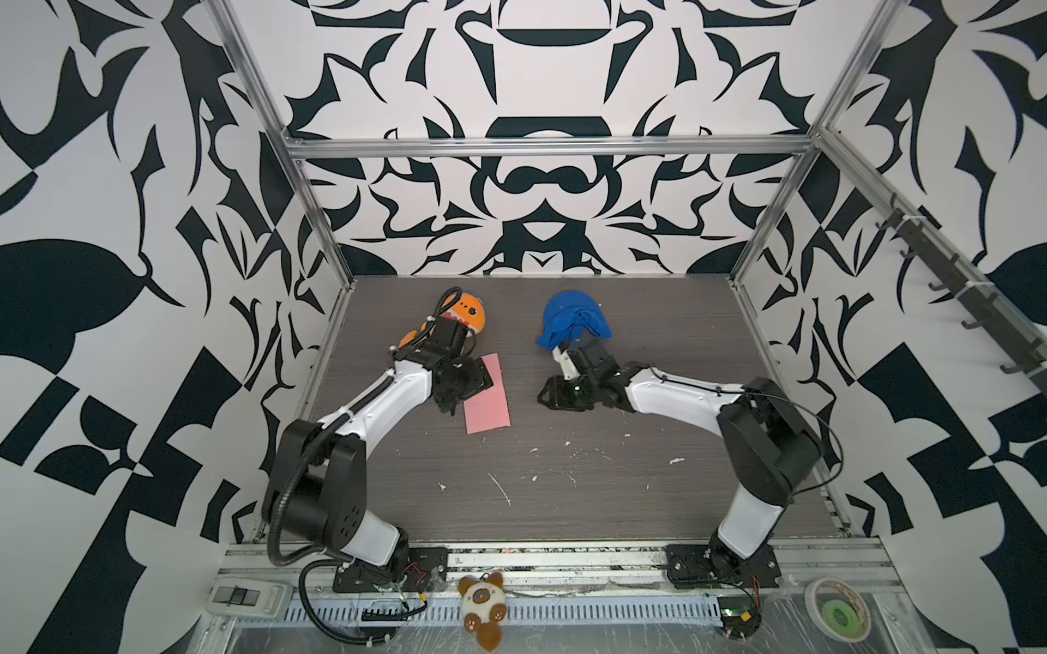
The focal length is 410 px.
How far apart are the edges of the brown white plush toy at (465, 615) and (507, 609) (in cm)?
6.9
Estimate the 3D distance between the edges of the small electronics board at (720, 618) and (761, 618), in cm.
6.6
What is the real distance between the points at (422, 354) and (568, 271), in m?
0.73
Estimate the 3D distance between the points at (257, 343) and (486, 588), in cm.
67.7
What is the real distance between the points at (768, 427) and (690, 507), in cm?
36.9
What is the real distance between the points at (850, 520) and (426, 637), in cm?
86.5
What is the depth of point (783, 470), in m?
0.48
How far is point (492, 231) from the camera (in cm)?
116.7
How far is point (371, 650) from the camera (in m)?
0.68
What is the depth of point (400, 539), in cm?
66.2
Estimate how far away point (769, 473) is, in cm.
47.2
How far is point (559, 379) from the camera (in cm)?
83.1
